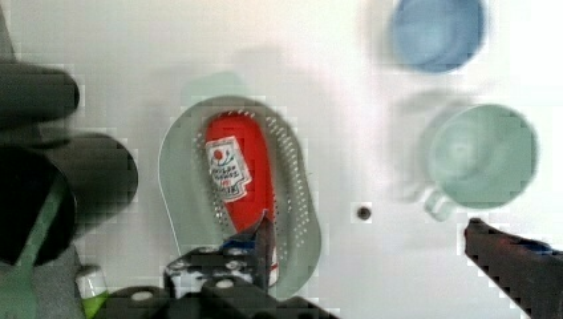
Operator: What is the distance between the camera and the Ketchup near (235,173)?
A) 42.8 centimeters
B) 22.8 centimeters
C) 6.5 centimeters
D) 12.1 centimeters
Robot: A)
Operator: What is the distance between the camera and point (292,156)?
A) 20.4 centimeters
B) 44.0 centimeters
Robot: B)
Operator: What is the distance between the camera and point (549,261)?
A) 5.6 centimeters
B) 12.1 centimeters
C) 2.6 centimeters
D) 26.4 centimeters
Robot: B)
Operator: What is the distance between the camera and point (255,197)?
A) 43.2 centimeters
B) 78.3 centimeters
C) 142.1 centimeters
D) 23.8 centimeters
Robot: A)
Operator: What is the distance between the camera and point (222,161)?
A) 80.8 centimeters
B) 42.9 centimeters
C) 22.7 centimeters
Robot: B)
Operator: What is the distance between the camera and point (276,121)?
A) 10.6 centimeters
B) 43.7 centimeters
C) 21.5 centimeters
D) 5.2 centimeters
Robot: B)
